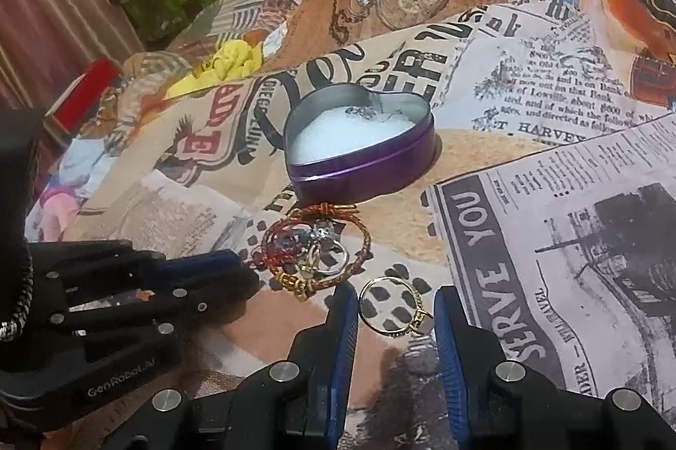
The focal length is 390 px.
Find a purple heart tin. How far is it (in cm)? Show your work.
Position in the image: (386, 167)
Endpoints: (285, 145), (435, 140)
Size in pixels = √((435 - 285)² + (145 - 140)²) = 150 px
True size ≈ 9.5 cm
Depth = focal length · true size / size in pixels = 390 · 9.5 / 150 = 24.7 cm
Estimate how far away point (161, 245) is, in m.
0.244
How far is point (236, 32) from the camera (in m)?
0.928
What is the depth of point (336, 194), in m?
0.229
